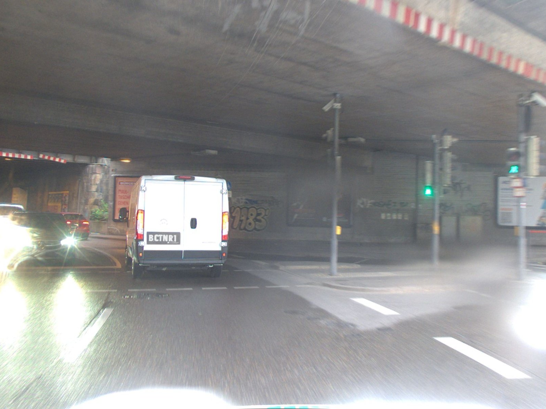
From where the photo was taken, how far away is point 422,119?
16.8 meters

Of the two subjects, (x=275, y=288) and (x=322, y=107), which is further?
(x=322, y=107)

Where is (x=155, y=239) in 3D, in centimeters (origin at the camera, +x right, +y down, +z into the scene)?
(-240, 68, 1135)

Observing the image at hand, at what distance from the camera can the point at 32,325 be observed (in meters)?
7.07

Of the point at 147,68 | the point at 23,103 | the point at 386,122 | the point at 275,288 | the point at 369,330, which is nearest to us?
the point at 369,330

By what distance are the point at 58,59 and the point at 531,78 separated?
32.1 ft

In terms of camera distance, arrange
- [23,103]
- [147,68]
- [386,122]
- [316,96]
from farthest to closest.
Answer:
[23,103] → [386,122] → [316,96] → [147,68]

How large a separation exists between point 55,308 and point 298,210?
960 inches

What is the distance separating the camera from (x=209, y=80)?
12772 millimetres

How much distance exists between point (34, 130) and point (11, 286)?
11937 mm

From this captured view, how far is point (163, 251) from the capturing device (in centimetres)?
1139

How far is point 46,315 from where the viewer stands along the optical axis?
777cm

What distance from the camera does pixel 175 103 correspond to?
1589cm

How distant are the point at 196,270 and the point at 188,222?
127 cm

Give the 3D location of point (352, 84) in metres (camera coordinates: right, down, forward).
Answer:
(1.82, -2.62, 12.56)

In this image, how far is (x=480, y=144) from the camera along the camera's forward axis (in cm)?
2211

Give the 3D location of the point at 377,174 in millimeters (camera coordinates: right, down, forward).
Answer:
(5942, -1639, 31341)

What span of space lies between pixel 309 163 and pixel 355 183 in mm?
2946

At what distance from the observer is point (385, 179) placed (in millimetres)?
31198

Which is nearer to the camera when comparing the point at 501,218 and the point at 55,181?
the point at 501,218

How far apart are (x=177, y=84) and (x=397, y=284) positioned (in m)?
6.90

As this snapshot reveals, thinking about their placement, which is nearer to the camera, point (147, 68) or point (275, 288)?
point (275, 288)

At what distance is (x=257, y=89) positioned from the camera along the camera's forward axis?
44.3ft
